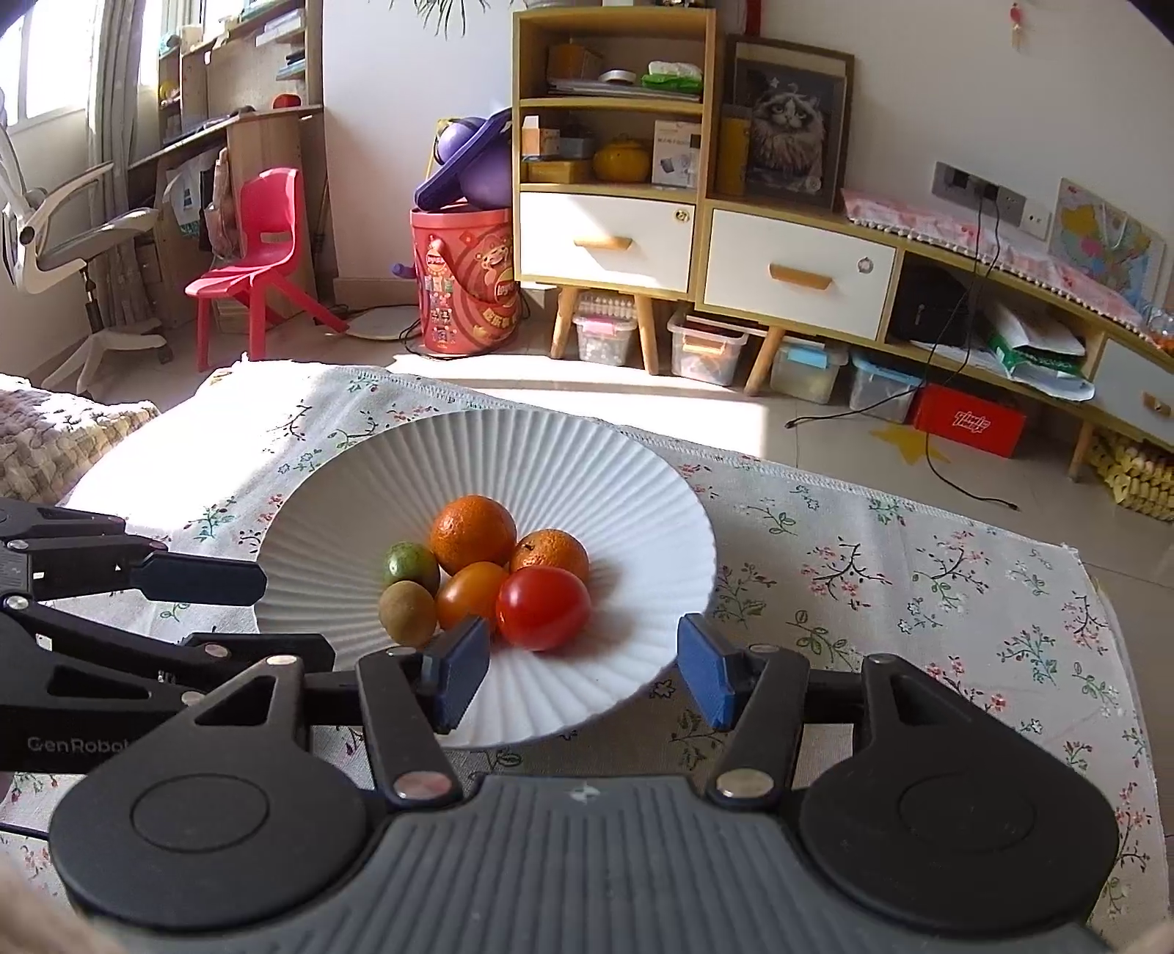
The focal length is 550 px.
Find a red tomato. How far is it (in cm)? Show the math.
Pixel: (544, 604)
Endpoints: (497, 608), (591, 608)
Apparent span = 591 − 497 = 94 px
True span ≈ 3.7 cm
Depth = focal length × true span / apparent span = 550 × 3.7 / 94 = 21.6 cm
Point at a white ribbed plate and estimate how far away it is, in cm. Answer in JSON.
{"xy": [564, 472], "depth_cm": 29.9}
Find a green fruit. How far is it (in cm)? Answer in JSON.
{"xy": [409, 561], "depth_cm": 23.3}
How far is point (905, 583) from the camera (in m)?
0.28
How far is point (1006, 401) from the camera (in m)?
0.95
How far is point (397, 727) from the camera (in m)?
0.07
